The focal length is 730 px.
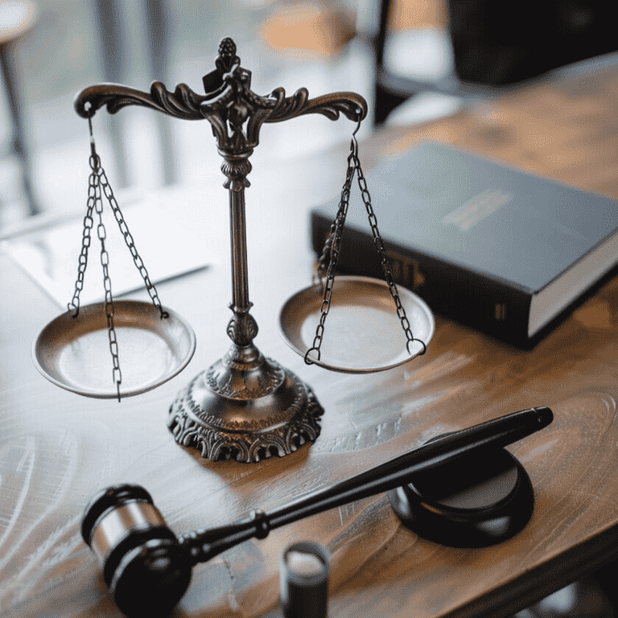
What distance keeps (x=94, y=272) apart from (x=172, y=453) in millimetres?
360

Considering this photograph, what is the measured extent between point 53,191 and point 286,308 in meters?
2.26

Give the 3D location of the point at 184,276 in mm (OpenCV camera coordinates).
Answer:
(-166, -43, 968)

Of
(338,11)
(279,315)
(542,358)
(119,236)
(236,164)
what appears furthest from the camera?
(338,11)

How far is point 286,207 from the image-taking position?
114 centimetres

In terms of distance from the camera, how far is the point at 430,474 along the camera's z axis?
2.02 ft

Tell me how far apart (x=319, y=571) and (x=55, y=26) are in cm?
256

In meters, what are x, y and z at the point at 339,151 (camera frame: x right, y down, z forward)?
(0.05, -0.28, 1.31)

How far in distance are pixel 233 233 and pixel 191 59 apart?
248cm

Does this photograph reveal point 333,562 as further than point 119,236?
No

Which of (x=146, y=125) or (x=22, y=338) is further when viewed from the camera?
(x=146, y=125)

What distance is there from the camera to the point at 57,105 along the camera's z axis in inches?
110

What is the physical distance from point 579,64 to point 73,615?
2062mm

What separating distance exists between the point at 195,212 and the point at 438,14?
192 centimetres

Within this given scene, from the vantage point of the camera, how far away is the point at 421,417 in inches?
29.5

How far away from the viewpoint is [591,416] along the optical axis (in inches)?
29.4

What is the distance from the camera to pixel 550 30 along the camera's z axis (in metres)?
2.20

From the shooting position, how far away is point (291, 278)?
0.97m

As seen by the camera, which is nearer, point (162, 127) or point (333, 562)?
point (333, 562)

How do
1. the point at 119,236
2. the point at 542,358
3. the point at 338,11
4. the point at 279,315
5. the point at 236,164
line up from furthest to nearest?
the point at 338,11 > the point at 119,236 > the point at 542,358 > the point at 279,315 > the point at 236,164

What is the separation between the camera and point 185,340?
2.20 feet

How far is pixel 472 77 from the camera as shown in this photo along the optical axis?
2258mm

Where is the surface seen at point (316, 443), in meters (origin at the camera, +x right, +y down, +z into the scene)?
(0.01, 0.13, 0.71)
